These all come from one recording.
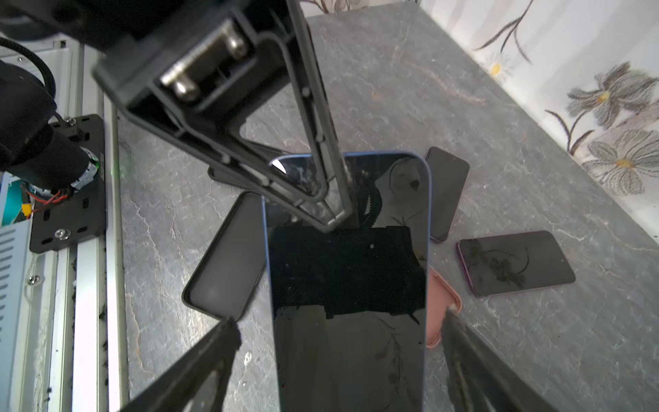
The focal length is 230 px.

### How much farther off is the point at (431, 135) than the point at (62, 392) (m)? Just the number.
0.188

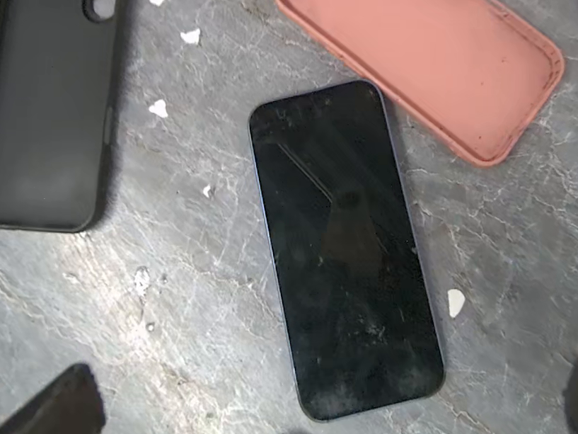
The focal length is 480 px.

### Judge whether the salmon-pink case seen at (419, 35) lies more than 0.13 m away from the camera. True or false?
true

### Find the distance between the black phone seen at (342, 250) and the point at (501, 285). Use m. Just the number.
0.081

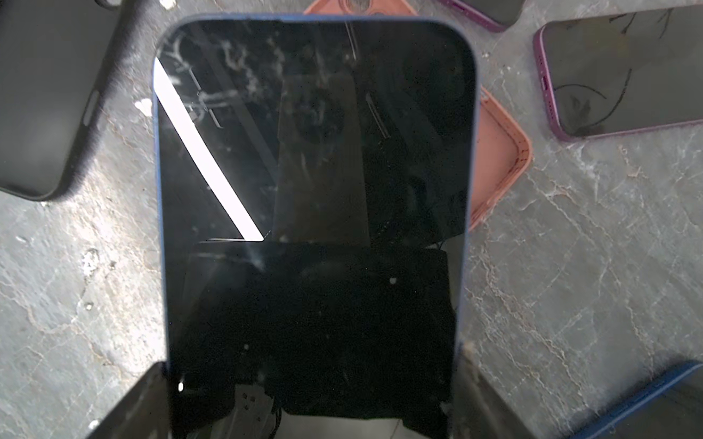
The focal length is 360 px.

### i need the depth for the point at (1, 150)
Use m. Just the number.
0.168

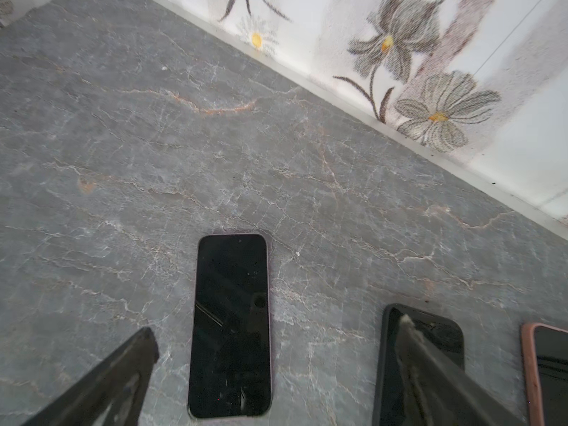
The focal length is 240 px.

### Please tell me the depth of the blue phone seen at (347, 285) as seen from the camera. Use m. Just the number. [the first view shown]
0.103

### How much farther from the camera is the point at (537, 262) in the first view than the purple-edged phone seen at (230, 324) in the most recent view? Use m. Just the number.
0.093

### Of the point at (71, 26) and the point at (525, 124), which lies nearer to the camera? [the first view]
point at (71, 26)

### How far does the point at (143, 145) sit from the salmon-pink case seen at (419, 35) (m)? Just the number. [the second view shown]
0.159

